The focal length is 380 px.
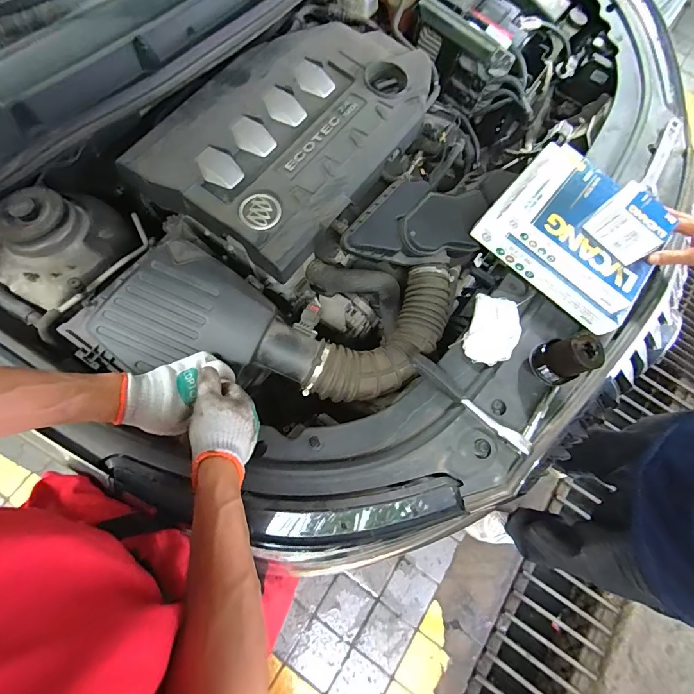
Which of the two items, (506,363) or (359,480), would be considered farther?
(506,363)

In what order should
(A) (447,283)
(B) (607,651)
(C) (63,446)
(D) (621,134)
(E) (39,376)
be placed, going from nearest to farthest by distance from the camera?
(E) (39,376), (C) (63,446), (A) (447,283), (D) (621,134), (B) (607,651)

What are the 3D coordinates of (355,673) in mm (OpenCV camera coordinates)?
(26, 997, 1155)

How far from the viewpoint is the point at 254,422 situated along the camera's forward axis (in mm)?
485

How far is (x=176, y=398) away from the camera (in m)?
0.508

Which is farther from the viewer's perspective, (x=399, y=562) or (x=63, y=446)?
(x=399, y=562)

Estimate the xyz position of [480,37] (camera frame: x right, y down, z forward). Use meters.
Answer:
(0.284, -0.659, 0.806)

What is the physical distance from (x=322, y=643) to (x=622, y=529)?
0.984m

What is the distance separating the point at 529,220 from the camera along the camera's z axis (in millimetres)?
607

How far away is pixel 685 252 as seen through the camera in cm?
57.5

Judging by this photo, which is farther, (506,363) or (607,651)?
(607,651)

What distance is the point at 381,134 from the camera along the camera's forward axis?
0.730m

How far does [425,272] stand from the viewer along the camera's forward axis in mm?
704

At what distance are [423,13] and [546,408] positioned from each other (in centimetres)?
87.6

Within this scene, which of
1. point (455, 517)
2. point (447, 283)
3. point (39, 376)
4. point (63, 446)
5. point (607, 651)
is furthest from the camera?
point (607, 651)

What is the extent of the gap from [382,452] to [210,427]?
0.279 m

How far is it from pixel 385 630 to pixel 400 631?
0.049 metres

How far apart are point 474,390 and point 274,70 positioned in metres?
0.708

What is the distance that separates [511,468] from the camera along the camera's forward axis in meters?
0.629

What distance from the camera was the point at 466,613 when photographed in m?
1.237

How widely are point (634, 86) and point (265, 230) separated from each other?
2.897ft

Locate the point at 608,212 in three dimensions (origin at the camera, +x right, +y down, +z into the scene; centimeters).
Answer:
(39.7, -20.4, 57.5)

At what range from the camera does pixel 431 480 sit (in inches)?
23.92
